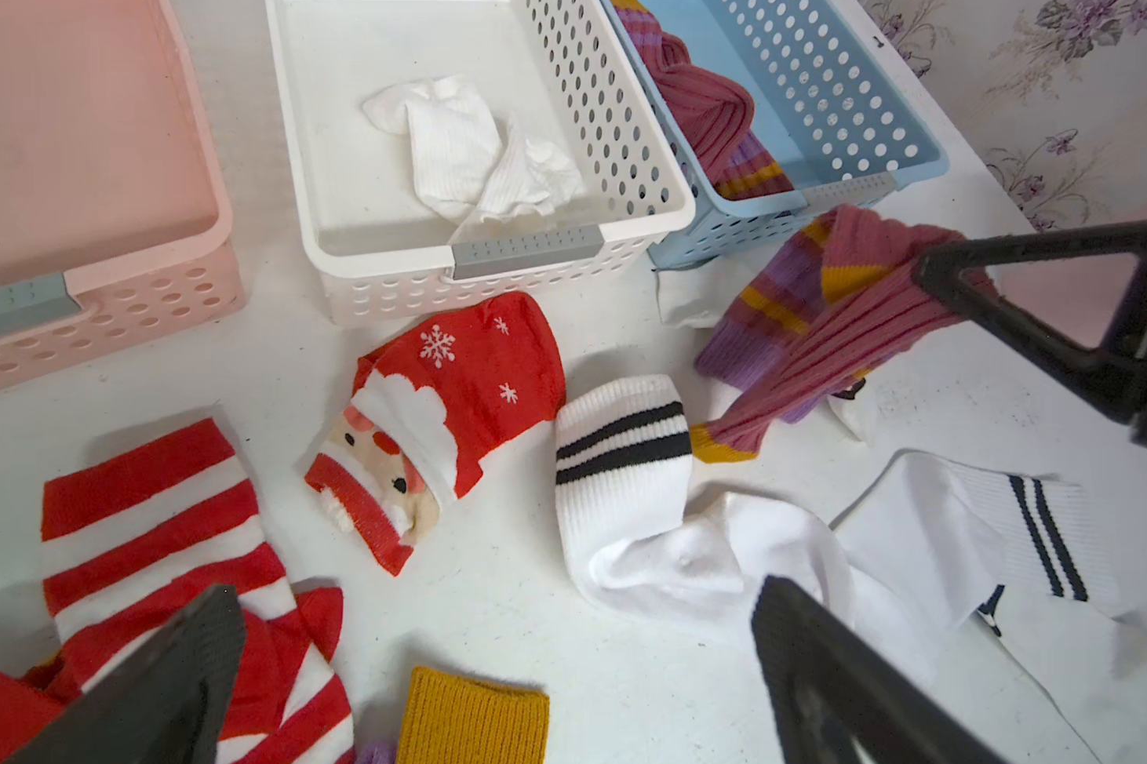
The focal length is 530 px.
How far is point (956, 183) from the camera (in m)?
0.50
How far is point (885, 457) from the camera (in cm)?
35.4
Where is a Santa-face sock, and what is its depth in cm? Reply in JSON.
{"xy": [462, 383], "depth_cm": 29.7}
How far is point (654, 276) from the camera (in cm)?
37.6
